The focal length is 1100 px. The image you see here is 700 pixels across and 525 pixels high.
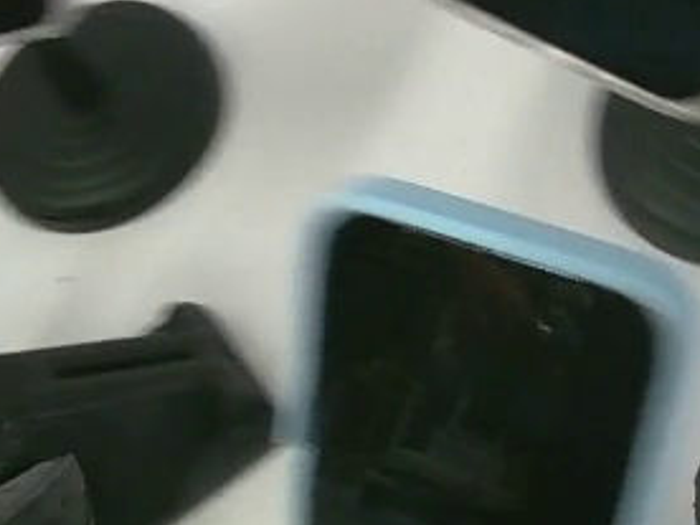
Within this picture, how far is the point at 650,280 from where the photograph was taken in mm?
172

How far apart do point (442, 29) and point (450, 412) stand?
28.9 cm

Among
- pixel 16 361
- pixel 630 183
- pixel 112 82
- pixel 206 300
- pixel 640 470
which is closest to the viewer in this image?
pixel 640 470

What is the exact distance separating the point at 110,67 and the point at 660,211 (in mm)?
238

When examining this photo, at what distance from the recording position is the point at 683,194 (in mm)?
385

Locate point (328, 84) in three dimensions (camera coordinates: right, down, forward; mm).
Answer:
(-8, -73, 464)

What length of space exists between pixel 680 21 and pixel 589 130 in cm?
21.5

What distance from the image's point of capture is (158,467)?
0.364m

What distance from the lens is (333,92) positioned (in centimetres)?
46.2

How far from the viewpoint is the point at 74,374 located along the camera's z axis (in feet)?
1.149

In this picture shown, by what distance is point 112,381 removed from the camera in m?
0.355

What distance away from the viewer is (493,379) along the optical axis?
0.196m

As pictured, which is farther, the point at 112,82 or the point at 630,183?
the point at 112,82

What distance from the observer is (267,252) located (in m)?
0.431

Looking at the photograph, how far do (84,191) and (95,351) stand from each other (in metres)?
0.111

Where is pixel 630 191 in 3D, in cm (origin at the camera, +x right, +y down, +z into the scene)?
(10.1, -2.5, 39.4)

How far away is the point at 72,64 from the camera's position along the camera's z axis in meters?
0.449

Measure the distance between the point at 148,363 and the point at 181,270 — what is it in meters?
0.073

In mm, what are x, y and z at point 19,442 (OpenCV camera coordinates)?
(-96, 53, 321)

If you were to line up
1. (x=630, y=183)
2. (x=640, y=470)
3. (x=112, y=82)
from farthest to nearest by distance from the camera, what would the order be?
1. (x=112, y=82)
2. (x=630, y=183)
3. (x=640, y=470)
